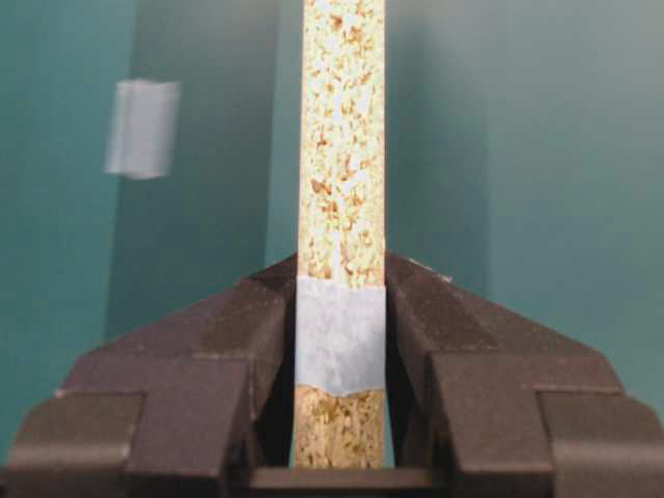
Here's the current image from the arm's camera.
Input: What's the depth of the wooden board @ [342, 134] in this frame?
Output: 12.8 centimeters.
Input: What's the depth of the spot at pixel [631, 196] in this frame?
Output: 20.9 centimeters.
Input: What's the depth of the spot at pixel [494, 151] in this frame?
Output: 21.7 centimeters.
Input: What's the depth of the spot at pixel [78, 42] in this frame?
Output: 24.9 centimeters.
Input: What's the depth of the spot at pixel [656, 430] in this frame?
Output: 7.2 centimeters.
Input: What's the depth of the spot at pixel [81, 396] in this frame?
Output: 7.8 centimeters.
